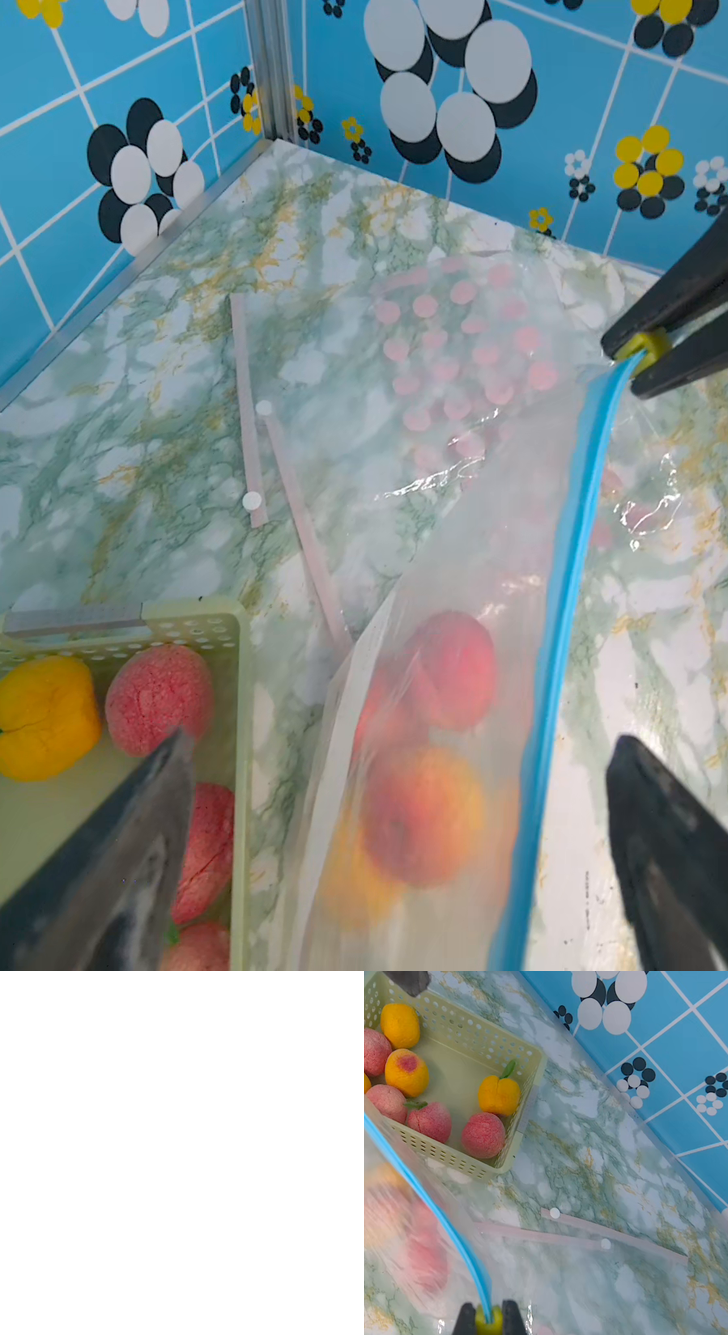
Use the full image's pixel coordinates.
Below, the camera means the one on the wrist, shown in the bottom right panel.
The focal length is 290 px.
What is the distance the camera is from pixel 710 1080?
1.767 ft

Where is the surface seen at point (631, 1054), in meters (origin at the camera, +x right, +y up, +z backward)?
(0.148, 0.169, -0.592)

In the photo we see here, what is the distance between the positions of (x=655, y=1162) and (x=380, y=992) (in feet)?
1.847

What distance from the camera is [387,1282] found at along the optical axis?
336 millimetres

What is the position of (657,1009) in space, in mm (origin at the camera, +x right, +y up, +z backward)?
(170, 217, -530)

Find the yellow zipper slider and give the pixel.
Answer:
[487, 1333]

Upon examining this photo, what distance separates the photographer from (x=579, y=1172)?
532mm

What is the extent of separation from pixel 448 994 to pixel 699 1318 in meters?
0.683

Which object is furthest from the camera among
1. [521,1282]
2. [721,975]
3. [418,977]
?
[721,975]

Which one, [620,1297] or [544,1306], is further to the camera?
[620,1297]

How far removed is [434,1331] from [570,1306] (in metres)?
0.196

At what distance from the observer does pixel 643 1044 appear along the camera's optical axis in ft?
1.876

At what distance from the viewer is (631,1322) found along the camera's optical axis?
1.571ft

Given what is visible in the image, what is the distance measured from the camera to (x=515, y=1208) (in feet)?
1.491

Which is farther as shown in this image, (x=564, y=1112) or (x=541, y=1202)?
(x=564, y=1112)

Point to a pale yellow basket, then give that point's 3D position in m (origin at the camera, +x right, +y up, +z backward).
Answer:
(535, 1060), at (-0.020, 0.135, -0.466)

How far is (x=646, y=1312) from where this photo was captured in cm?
49.8

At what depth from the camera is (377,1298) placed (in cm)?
32.5

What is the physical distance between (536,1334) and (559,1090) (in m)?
0.384
